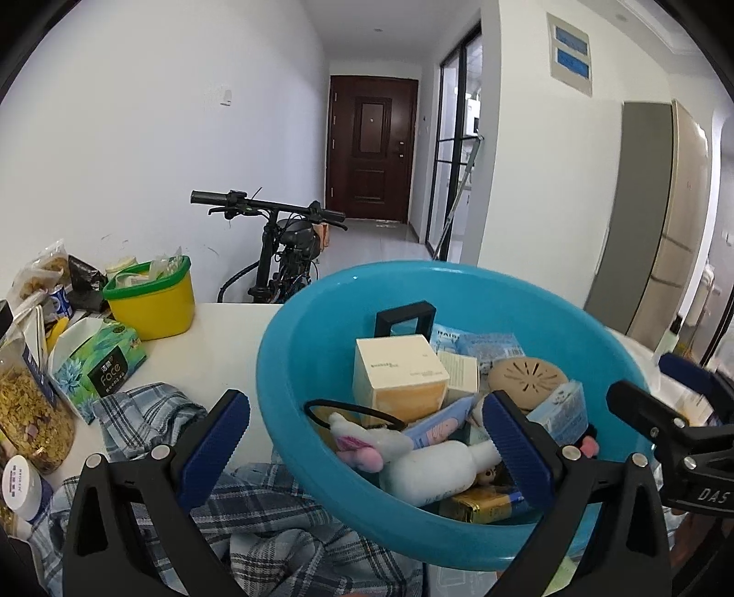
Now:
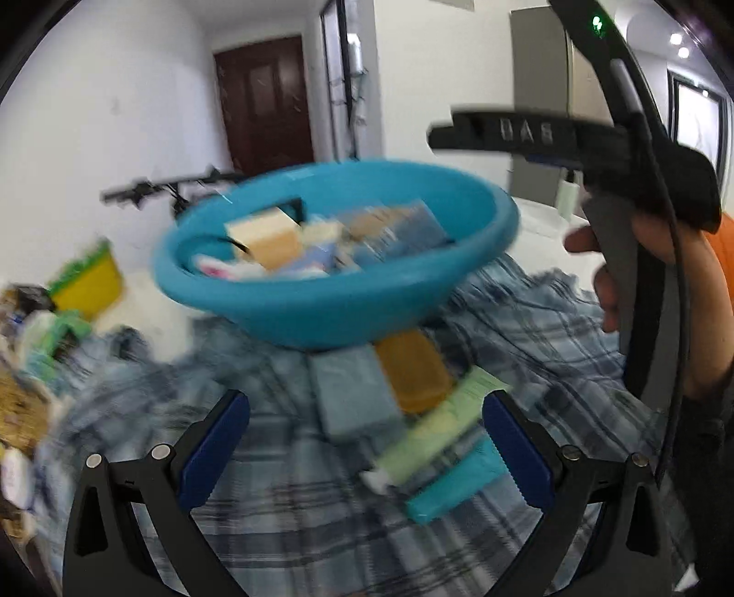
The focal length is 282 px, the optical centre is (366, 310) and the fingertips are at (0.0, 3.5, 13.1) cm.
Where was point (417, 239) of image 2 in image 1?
[567, 432]
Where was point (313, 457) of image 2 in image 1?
out of view
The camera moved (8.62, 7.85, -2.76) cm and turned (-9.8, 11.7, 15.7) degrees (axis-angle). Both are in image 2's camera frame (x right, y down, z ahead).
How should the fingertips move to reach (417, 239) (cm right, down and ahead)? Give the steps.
Same point in image 1: (567, 432)
Lens distortion: too large to triangulate
Estimated depth ≈ 22.1 cm
Right of the camera ≈ 4.1 cm
Down from the camera ≈ -5.7 cm
From the fingertips = (right, down, depth) - fingertips = (4.1, -5.7, 22.1) - (0.0, 3.5, 13.1) = (4.1, -9.2, 9.0) cm
Between the fingers? no
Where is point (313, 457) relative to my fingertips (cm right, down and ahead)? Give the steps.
Same point in image 1: out of view, so can't triangulate
Estimated depth ≈ 15.3 cm
Right of the camera ≈ -3.2 cm
Down from the camera ≈ 8.9 cm
From the fingertips = (right, down, depth) - fingertips = (-3.2, 8.9, 15.3) - (0.0, 3.5, 13.1) = (-3.2, 5.4, 2.2) cm
Between the fingers? no
